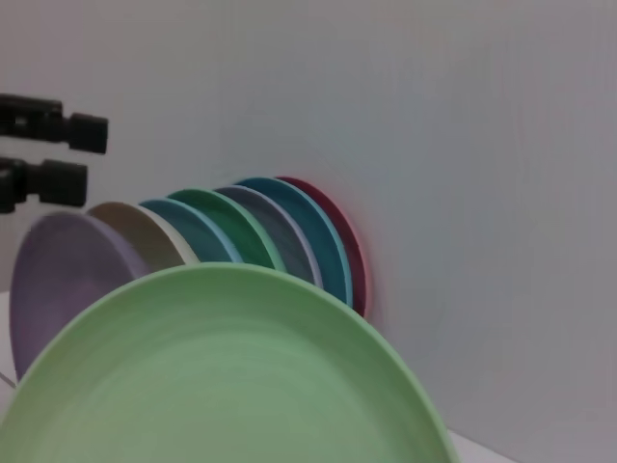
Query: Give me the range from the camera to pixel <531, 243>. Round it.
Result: 16 inches.
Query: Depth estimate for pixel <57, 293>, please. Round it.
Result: 17 inches.
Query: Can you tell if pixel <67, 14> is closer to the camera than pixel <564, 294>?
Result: No.
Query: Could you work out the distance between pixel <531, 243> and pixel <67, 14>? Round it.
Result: 23 inches.
